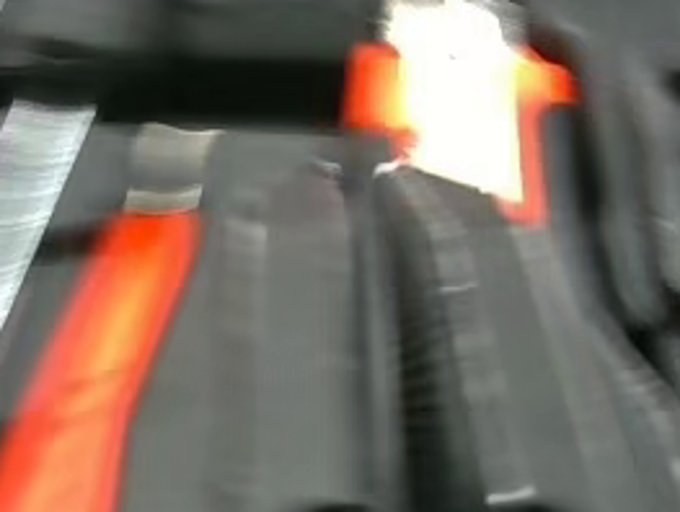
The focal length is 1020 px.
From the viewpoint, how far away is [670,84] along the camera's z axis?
149mm

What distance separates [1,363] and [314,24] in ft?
0.256

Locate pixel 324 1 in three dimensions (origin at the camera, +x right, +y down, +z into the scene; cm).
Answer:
(-0.3, -4.3, 17.0)

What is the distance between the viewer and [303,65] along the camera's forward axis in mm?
166

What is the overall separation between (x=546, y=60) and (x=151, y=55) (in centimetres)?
6.4

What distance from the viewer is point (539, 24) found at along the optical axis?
0.541 ft

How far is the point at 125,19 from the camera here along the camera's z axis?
0.171 metres

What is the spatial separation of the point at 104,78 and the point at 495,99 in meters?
0.062

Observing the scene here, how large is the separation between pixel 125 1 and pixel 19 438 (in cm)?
8.9

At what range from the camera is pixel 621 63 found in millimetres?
154

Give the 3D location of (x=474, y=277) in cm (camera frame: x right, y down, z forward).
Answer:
(0.9, 0.1, 6.9)

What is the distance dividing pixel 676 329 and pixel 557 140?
3.6 centimetres

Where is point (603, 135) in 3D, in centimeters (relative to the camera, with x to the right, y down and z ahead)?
(3.6, -1.7, 14.2)

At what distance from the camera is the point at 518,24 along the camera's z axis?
6.55 inches

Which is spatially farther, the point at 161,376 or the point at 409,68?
the point at 409,68

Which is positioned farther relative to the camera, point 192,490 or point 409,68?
point 409,68

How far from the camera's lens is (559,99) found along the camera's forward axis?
0.500 ft

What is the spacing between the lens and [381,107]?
0.145 m

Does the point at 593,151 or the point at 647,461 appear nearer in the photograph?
the point at 647,461

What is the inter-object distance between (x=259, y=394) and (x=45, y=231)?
0.278 ft

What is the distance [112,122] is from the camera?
0.540 feet
